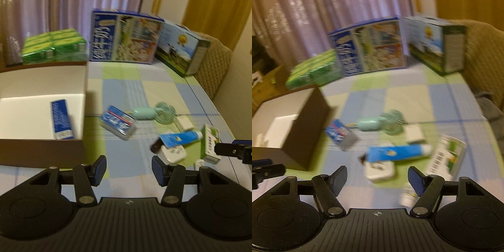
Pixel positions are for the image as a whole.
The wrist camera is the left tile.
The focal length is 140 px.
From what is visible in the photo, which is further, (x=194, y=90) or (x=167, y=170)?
(x=194, y=90)

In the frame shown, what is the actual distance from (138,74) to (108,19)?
0.842ft

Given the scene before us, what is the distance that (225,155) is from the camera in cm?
17.3

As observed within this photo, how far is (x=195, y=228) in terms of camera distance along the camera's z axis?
0.134 ft

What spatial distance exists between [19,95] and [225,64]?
1151mm

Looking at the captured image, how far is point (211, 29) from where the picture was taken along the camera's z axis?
0.611 m

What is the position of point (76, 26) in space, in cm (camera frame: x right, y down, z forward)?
(-51.9, -102.6, 118.1)

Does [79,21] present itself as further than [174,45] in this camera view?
Yes

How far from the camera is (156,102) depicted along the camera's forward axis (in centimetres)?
47.2

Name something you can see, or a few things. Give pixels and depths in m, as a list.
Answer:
- blue carton (61, 118): 0.292 m

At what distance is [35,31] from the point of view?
1.061 m

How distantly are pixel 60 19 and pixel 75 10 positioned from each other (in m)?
0.167

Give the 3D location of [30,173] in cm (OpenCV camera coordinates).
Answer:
(-21.8, 10.9, 26.3)

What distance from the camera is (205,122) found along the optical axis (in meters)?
0.454

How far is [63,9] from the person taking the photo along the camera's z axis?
37.47 inches

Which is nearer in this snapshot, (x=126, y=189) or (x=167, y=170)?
(x=167, y=170)

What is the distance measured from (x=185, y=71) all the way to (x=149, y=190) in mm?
527

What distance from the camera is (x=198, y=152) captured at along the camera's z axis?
37.2cm
